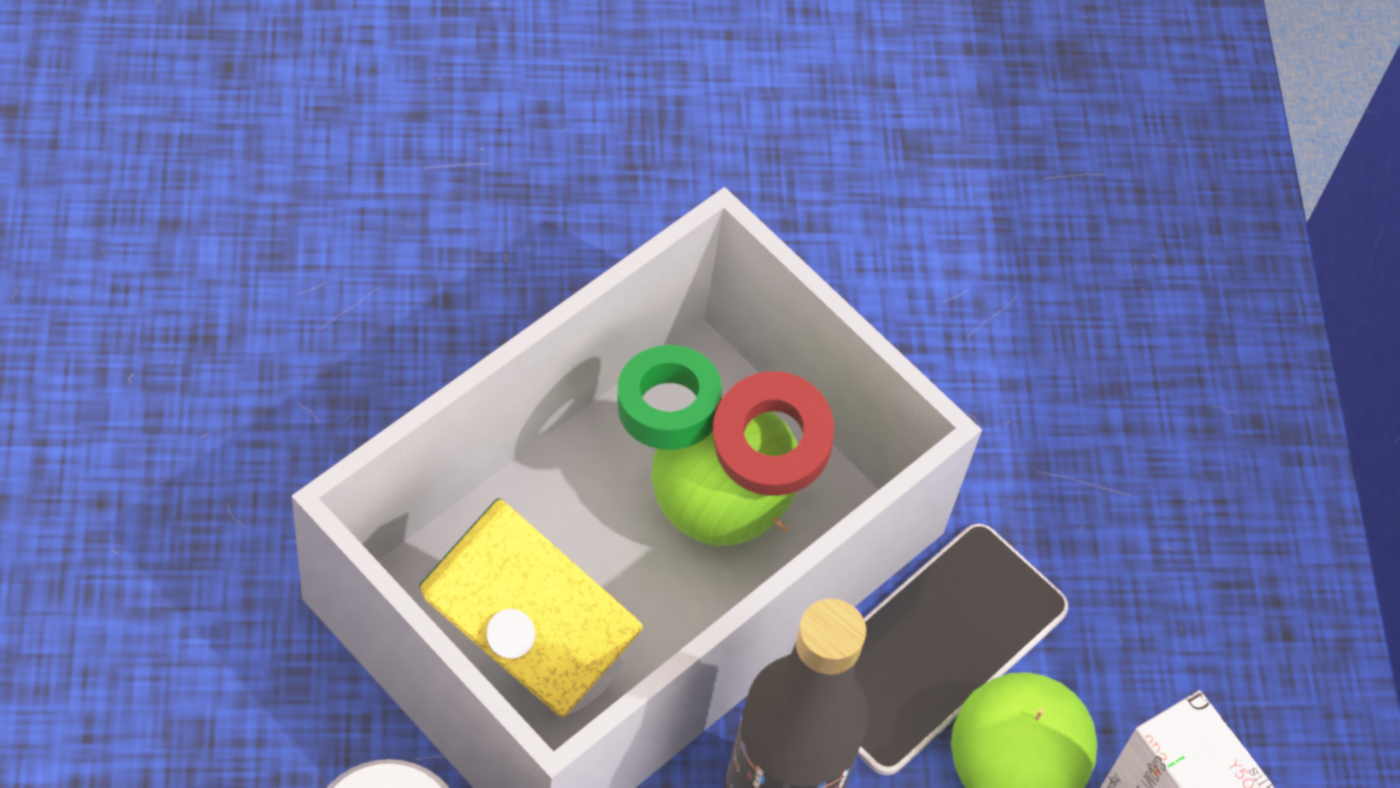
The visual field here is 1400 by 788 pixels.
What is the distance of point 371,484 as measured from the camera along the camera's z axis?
1341mm

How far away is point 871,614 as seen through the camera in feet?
4.674

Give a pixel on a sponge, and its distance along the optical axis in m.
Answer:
(541,592), 1.321 m

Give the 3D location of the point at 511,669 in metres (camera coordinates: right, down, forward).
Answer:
(-0.097, 0.141, 1.322)

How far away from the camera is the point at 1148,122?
162.4cm

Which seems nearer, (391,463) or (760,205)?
(391,463)

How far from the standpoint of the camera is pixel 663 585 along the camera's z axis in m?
1.428

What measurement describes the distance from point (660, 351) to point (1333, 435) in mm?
417

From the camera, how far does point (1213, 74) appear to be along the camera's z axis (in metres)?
1.648

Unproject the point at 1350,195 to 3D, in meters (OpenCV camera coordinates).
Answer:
(0.473, -0.144, 1.876)

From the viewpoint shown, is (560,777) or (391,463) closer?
(560,777)

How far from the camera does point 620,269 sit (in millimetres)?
1391

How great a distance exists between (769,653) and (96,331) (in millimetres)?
434

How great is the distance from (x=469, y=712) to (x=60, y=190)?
0.454 m

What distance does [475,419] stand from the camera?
1.378 meters

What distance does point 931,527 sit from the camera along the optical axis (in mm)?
1433

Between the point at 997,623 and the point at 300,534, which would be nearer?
the point at 300,534

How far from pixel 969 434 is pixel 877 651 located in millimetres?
139
